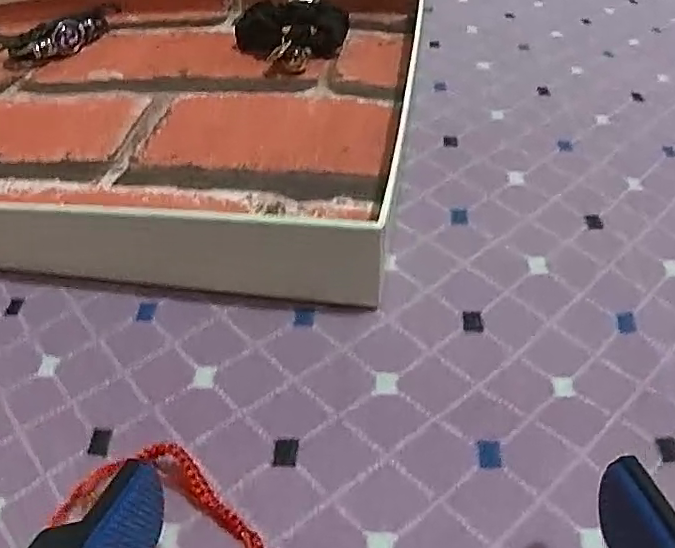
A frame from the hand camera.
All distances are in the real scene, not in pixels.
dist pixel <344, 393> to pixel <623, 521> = 9.2 cm
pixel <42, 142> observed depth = 27.7 cm
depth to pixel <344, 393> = 17.4 cm
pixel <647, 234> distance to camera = 21.8 cm
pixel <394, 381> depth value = 17.6 cm
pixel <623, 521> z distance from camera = 9.8 cm
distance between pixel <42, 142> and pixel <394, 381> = 21.4 cm
